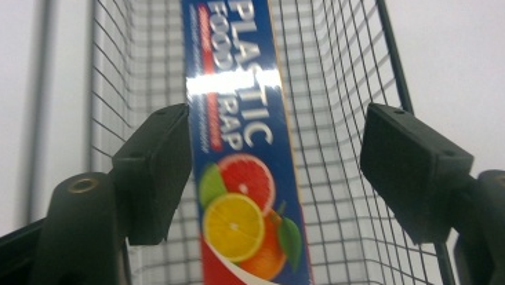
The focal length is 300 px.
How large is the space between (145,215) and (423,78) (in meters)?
0.223

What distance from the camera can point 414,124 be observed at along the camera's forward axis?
8.7cm

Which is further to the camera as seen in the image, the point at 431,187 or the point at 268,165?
the point at 268,165

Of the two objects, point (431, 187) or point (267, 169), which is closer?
point (431, 187)

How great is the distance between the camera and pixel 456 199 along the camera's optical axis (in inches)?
2.88

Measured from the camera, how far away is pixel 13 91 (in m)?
0.215

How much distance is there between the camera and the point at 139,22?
22.7 centimetres

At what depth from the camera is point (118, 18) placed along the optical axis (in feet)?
0.752

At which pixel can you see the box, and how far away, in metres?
(245, 175), 0.119 metres

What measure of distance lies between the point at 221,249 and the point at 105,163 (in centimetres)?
13.2

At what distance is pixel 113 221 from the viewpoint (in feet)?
0.206

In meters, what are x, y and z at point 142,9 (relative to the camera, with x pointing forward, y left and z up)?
(0.228, 0.085, 0.103)

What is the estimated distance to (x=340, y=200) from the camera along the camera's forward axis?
20.3 centimetres

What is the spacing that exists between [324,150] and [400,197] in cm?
12.3

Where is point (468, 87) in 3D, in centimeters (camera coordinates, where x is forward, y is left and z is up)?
(22.3, -16.4, 4.2)

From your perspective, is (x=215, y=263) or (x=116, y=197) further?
(x=215, y=263)

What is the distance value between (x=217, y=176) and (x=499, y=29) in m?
0.265

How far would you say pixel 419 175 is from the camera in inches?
3.08
